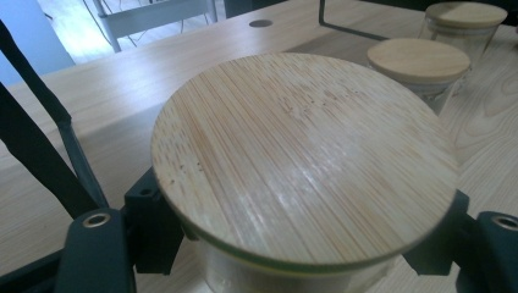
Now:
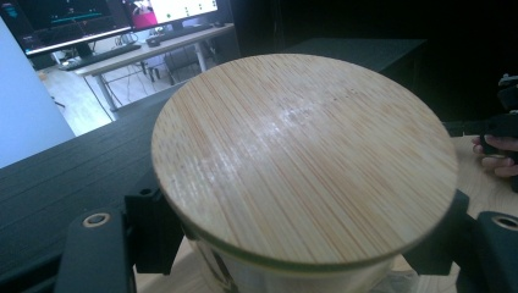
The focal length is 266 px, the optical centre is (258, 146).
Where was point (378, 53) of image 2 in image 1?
out of view
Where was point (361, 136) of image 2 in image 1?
moved
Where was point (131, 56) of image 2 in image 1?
out of view
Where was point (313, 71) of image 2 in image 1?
moved
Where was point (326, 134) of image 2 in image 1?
moved
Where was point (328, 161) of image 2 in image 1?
moved
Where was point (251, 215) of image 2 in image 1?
moved
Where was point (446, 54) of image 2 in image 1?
out of view
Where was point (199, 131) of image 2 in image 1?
moved
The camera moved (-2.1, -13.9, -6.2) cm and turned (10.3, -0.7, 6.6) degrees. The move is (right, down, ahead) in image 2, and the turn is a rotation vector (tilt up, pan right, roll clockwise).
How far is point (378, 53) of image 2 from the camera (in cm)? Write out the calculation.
Same point in image 1: out of view, so can't triangulate
Depth by eye ≈ 35.4 cm
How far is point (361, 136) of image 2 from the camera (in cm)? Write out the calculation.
Same point in image 1: it moved, so can't triangulate
Depth by eye ≈ 7.9 cm
